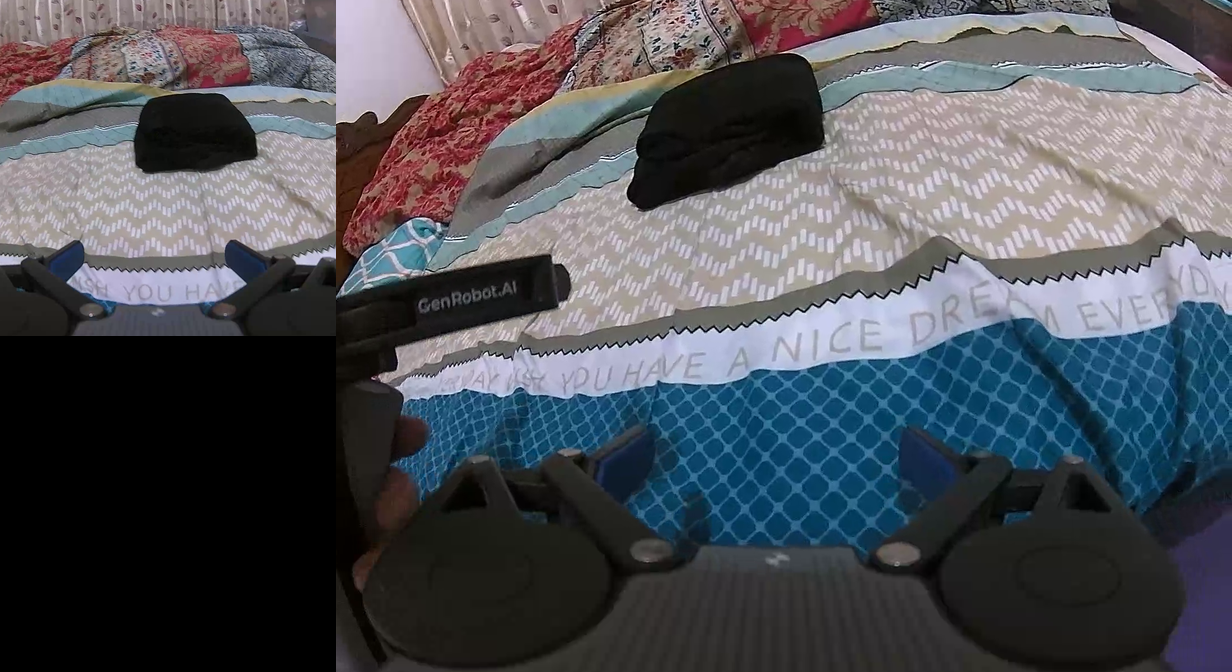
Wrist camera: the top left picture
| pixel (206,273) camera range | 22.0 cm |
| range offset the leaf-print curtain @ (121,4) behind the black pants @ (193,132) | 61.4 cm |
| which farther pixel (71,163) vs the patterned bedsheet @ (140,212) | Pixel (71,163) |
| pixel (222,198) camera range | 31.1 cm |
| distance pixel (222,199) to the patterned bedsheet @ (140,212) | 11.7 cm |
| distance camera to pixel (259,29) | 82.4 cm |
